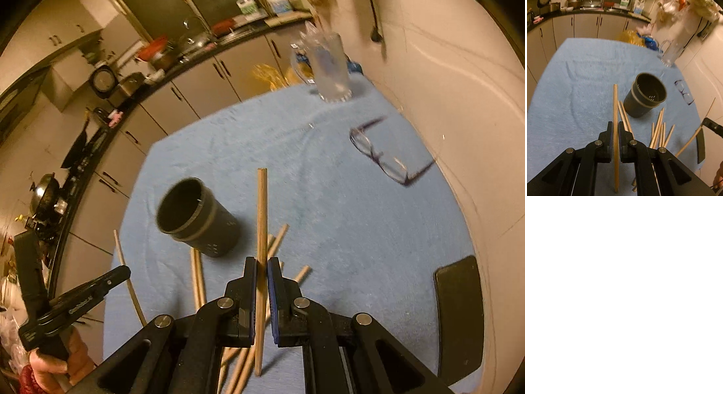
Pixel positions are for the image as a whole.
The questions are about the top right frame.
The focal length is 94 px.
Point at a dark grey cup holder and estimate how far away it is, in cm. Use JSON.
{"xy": [644, 96], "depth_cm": 17.3}
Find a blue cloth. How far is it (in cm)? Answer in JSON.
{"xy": [580, 93], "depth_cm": 25.5}
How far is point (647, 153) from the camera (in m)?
0.06
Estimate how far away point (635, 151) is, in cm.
6.9
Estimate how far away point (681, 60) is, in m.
0.57
